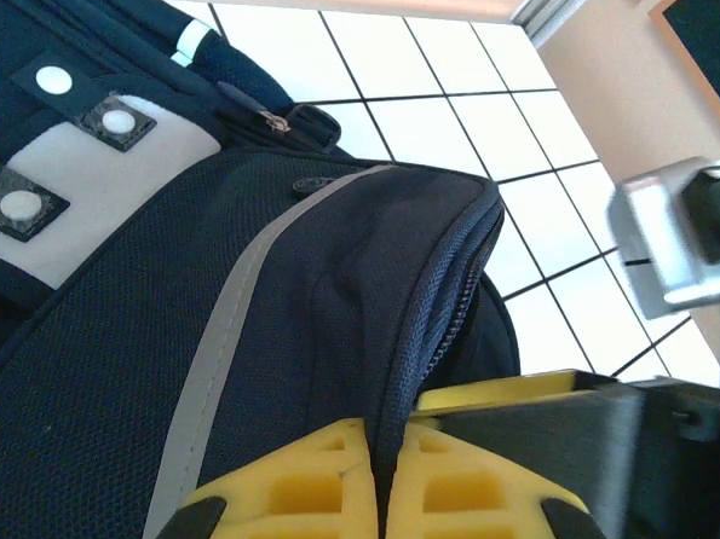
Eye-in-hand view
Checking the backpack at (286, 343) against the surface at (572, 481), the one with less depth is the surface at (572, 481).
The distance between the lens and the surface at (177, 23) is 276 millimetres.
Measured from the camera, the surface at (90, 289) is 173 millimetres away.
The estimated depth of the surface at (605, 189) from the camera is 533 millimetres.
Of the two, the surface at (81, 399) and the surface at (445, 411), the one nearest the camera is the surface at (445, 411).
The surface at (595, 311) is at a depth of 441 millimetres.
